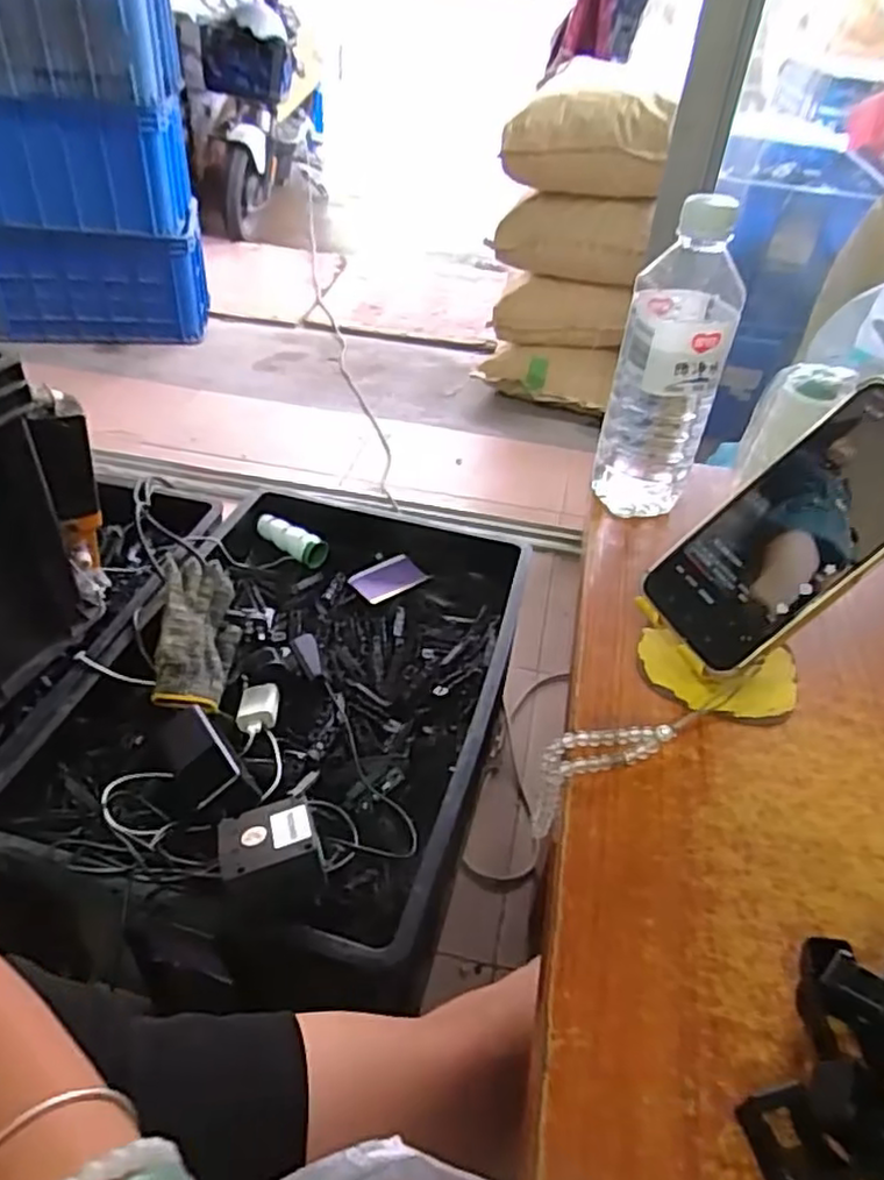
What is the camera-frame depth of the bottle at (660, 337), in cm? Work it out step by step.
Edge pixels: (717, 194), (625, 519)
Physical size across the line of sight: about 23.0 cm
Size in pixels = sqrt((717 - 625)^2 + (519 - 194)^2) = 338 px
Focal length: about 750 px
Distance = focal length * physical size / size in pixels = 750 * 23.0 / 338 = 51.0 cm
